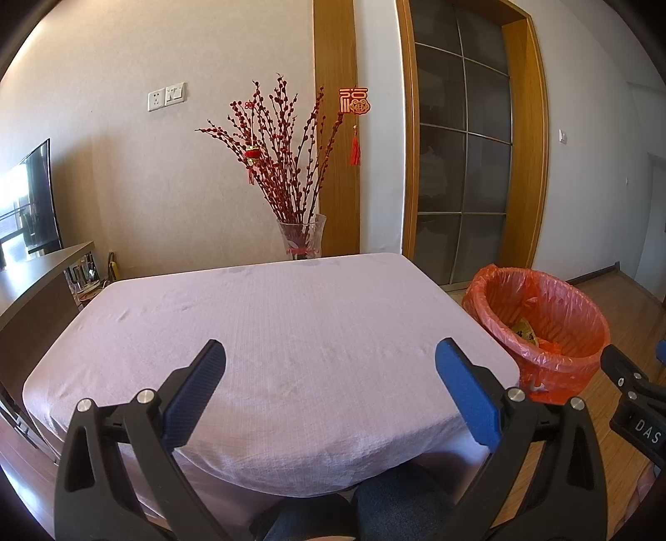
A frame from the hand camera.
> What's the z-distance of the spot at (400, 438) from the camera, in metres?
0.176
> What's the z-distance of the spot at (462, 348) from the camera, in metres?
0.267
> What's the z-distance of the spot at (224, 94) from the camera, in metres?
0.722
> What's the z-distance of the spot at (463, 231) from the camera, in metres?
1.467
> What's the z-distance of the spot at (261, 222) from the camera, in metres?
0.971
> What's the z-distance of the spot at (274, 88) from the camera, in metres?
0.748
